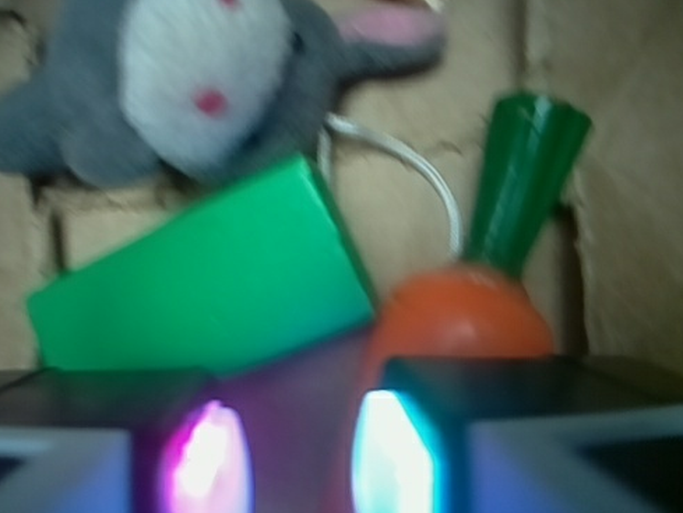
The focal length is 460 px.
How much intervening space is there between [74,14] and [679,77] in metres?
0.12

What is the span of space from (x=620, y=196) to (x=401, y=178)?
46 mm

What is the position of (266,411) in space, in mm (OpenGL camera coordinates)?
(-16, -33, -97)

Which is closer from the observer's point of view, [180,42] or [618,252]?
[180,42]

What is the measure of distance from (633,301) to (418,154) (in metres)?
0.05

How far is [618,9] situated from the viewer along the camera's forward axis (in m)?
0.10

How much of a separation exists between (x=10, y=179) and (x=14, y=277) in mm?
23

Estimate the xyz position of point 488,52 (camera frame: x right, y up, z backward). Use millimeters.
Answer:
(32, 44, -101)

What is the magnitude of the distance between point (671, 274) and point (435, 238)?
0.05m

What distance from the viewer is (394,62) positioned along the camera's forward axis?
96mm

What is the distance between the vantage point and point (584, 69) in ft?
0.33

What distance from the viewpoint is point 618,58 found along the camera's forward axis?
0.10m

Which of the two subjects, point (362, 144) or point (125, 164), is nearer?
point (125, 164)

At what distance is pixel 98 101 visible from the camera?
0.07 metres

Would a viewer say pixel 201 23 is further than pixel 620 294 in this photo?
No

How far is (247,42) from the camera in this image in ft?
0.21

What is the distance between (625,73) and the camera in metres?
0.10

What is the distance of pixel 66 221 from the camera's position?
0.10 m

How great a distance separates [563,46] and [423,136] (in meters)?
0.04

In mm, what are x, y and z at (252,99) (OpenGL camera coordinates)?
(-13, 24, -68)

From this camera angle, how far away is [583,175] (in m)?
0.10
